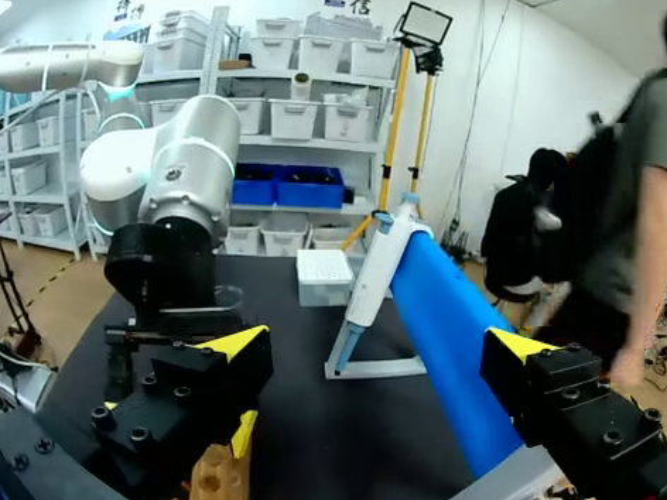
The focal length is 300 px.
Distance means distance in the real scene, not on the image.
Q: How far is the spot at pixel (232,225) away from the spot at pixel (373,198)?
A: Looks like 1.09 m.
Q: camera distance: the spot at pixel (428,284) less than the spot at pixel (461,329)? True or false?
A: false
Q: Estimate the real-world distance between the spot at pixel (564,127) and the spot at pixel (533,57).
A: approx 0.85 m
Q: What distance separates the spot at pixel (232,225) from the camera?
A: Maybe 2.19 m.
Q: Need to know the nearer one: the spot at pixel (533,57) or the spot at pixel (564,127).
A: Going with the spot at pixel (533,57).
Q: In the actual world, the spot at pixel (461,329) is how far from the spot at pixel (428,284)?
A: About 0.06 m.
